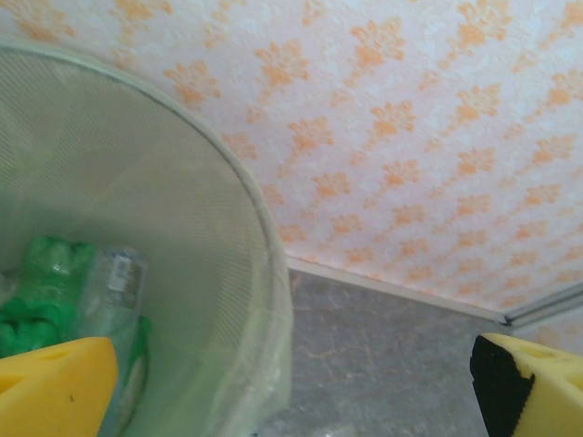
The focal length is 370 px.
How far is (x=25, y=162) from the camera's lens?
0.876ft

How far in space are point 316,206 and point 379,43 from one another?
9.67 inches

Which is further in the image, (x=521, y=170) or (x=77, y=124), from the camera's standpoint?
(x=521, y=170)

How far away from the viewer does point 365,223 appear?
57.3cm

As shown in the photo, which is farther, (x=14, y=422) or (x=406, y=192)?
(x=406, y=192)

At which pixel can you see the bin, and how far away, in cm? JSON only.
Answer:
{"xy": [258, 229], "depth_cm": 23.3}

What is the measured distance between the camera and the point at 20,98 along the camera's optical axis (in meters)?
0.233

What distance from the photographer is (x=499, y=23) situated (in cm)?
33.8

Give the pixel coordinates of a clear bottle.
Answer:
[117,286]

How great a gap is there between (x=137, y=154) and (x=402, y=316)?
55.2cm

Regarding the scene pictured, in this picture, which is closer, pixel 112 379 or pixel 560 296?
pixel 112 379

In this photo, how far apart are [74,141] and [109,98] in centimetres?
4.8

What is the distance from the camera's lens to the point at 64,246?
330mm

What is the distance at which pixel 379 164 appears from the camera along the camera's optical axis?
47.6 centimetres

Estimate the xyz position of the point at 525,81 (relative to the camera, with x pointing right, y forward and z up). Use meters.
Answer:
(0.247, 0.386, 0.145)

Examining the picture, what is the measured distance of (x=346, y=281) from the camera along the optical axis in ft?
2.186

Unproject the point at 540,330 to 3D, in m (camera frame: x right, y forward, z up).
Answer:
(0.559, 0.817, -0.252)

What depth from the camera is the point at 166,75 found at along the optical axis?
367 millimetres

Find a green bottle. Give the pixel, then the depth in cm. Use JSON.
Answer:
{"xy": [46, 275], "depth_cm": 31.4}

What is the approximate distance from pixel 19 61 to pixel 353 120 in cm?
31.2
